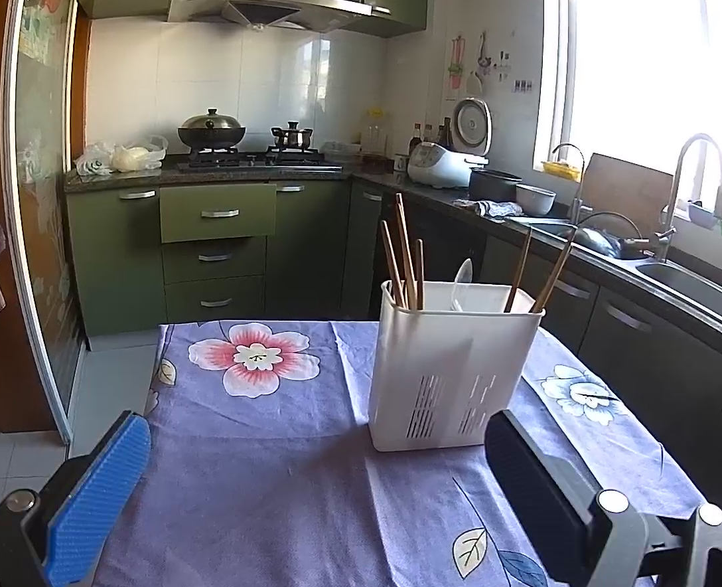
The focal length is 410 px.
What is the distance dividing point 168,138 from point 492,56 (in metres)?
1.662

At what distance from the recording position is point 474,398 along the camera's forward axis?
35.9 centimetres

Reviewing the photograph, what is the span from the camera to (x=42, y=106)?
0.966 meters

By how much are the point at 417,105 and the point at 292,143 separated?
0.740 m

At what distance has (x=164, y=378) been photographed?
0.431m

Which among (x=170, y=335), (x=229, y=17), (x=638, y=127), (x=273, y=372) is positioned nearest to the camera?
(x=273, y=372)

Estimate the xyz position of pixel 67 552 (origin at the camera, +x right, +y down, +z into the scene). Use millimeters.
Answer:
(-58, 53, 54)

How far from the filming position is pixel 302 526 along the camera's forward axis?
284 millimetres

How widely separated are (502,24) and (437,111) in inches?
23.87

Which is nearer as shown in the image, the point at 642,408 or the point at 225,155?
the point at 642,408

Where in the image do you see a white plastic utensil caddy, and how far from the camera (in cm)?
(452, 366), 33.8 cm

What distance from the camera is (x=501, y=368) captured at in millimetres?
348

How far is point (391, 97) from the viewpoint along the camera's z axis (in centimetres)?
224.8

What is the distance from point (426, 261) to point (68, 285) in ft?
4.690

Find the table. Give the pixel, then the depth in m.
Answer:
(253,532), 0.271 m

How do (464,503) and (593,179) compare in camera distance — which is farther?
(593,179)

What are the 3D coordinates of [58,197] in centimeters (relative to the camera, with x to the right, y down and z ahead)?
(-116.8, -38.9, 124.5)

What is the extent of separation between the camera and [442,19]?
1.800 meters

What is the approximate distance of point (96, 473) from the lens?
0.240 feet
